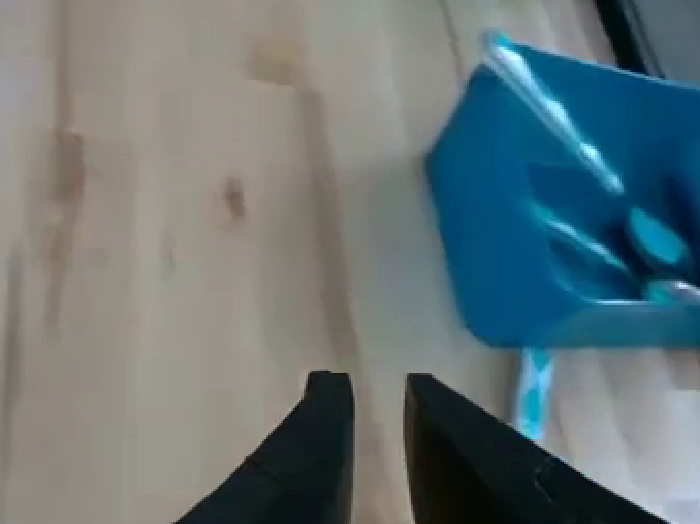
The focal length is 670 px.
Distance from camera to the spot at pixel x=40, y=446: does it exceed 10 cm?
Yes
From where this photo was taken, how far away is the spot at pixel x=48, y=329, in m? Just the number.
0.227
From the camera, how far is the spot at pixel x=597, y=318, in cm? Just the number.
27.2
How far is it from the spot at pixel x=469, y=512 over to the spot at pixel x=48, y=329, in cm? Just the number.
19.4
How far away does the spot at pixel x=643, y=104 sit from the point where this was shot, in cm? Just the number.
36.4
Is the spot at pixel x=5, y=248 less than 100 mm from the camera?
No
